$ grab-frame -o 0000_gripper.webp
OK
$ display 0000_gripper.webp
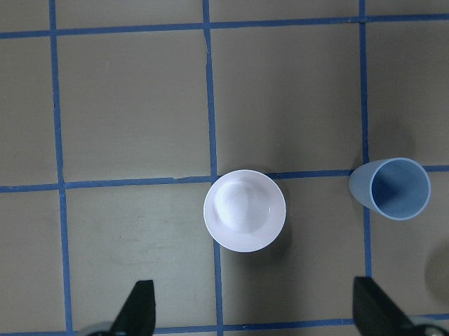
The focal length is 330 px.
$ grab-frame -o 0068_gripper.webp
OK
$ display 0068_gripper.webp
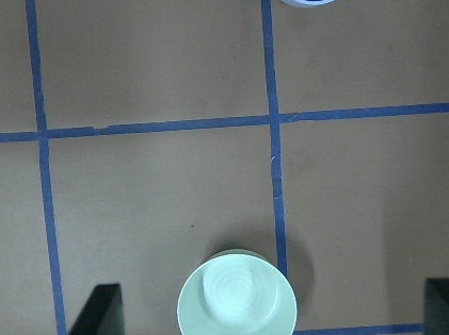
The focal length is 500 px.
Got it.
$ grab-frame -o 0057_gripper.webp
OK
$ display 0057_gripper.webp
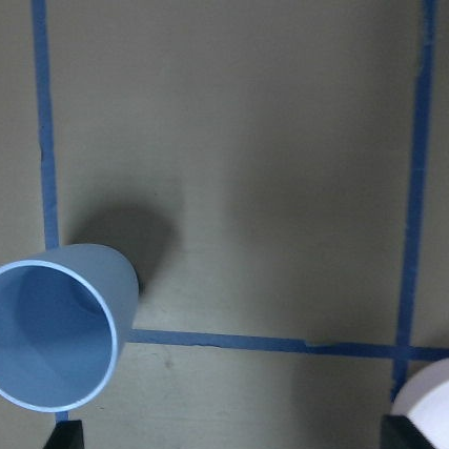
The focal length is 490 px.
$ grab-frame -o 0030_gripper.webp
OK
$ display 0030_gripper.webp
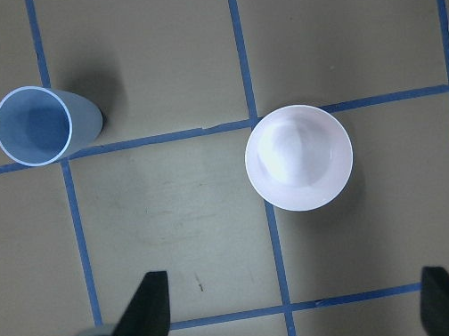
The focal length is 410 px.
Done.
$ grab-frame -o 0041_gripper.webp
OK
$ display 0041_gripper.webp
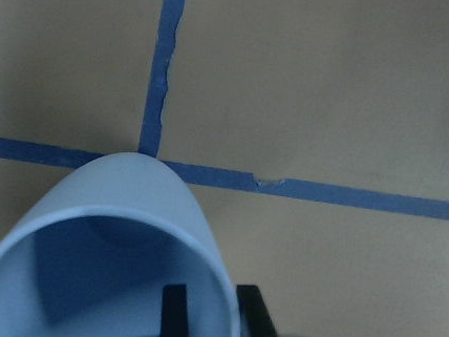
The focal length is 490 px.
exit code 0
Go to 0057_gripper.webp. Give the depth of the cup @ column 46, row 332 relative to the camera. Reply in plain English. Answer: Measured from the camera, the cup @ column 46, row 332 is 10.4 in away.
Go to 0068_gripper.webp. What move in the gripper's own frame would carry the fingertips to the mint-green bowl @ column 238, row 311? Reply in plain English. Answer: To touch the mint-green bowl @ column 238, row 311, the robot must shift its gripper 0.3 in left, 7.8 in down and 14.1 in forward.
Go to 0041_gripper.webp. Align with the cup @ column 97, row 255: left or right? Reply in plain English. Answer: Relative to the end effector, the cup @ column 97, row 255 falls on the left.
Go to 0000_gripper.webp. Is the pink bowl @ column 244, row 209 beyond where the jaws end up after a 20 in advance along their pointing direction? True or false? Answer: false
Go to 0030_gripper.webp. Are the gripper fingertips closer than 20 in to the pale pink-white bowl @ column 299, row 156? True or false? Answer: true
